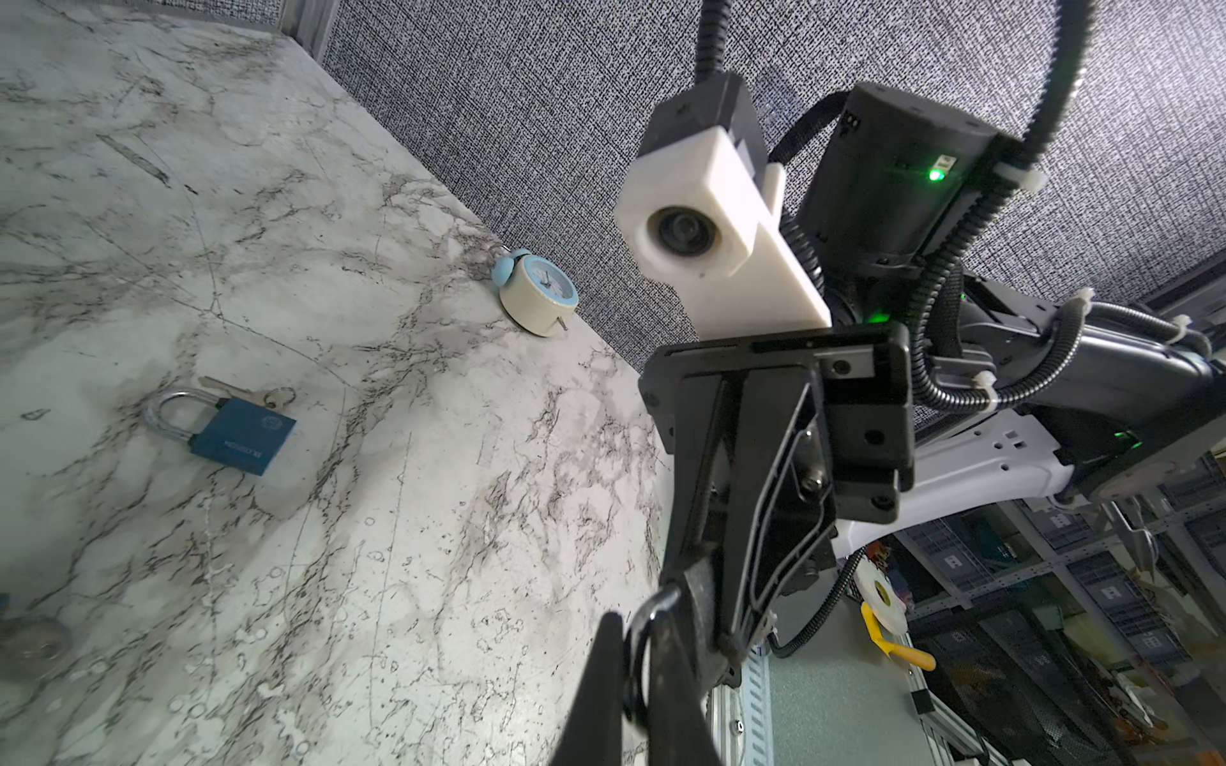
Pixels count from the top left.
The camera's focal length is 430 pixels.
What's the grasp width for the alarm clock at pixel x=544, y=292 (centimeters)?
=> 9.7 cm
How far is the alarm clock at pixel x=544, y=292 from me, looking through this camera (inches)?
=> 19.0 in
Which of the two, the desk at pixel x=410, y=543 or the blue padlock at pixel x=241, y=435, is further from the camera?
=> The desk
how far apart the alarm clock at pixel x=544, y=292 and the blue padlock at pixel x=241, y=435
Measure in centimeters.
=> 29.8 cm
